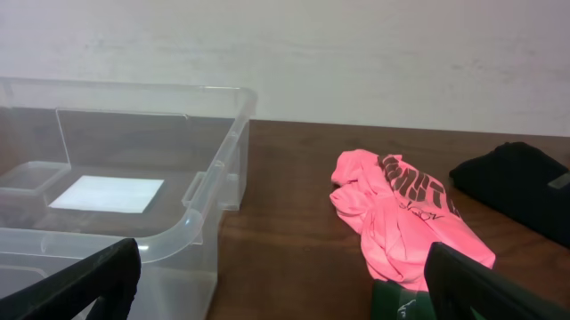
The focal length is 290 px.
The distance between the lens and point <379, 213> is 31.3 cm.
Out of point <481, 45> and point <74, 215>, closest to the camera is point <74, 215>.
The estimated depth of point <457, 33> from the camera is 51.1 cm.
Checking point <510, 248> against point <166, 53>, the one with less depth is point <510, 248>.
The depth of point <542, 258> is 31.3 cm.
